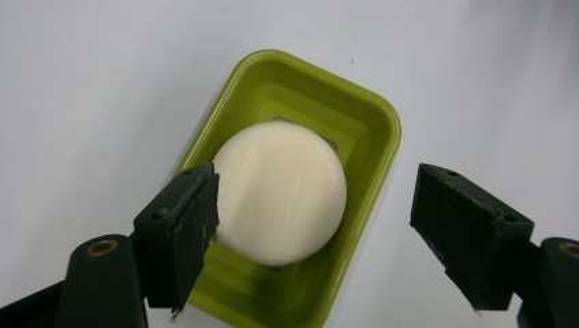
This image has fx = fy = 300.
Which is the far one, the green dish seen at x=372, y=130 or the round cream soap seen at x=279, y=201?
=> the green dish
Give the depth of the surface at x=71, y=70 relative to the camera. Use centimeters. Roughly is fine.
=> 19 centimetres
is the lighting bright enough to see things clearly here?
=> yes, bright enough
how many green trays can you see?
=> there's just one green tray.
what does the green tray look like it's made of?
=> plastic, by the look of it
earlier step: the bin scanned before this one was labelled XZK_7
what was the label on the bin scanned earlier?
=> XZK_7
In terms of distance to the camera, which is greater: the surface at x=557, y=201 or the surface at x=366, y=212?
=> the surface at x=557, y=201
